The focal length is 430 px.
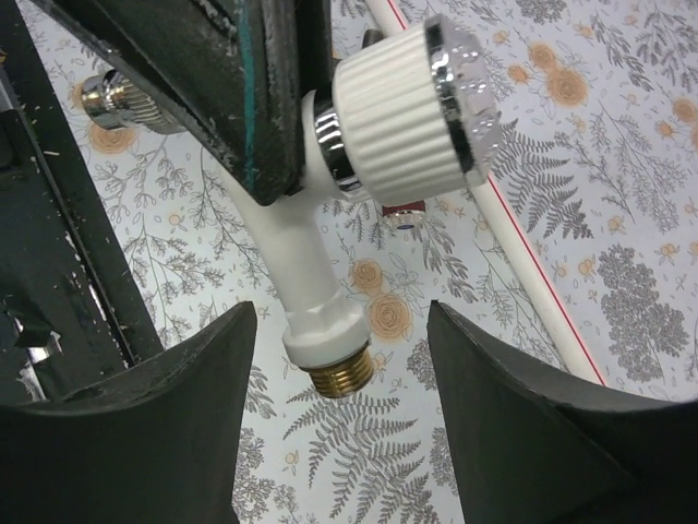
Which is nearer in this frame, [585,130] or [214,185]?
[214,185]

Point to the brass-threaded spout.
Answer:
(338,371)

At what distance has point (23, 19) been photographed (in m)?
0.38

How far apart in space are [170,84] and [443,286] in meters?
0.32

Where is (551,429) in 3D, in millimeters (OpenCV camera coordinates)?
(31, 25, 64)

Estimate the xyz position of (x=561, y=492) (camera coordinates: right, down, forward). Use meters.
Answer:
(0.033, 0.036, 0.066)

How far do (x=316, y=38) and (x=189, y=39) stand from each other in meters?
0.03

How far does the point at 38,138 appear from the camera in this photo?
1.186 feet

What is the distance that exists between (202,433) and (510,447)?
0.211ft

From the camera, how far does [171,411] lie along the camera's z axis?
0.08m

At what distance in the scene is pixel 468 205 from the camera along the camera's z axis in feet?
1.33

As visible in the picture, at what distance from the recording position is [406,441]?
35.6 centimetres

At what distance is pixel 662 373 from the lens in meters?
0.40

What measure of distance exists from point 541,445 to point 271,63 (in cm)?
9.1

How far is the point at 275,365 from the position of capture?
35.3cm

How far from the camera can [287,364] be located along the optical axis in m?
0.35

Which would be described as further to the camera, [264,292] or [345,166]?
[264,292]

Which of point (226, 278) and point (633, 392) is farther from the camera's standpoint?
point (633, 392)
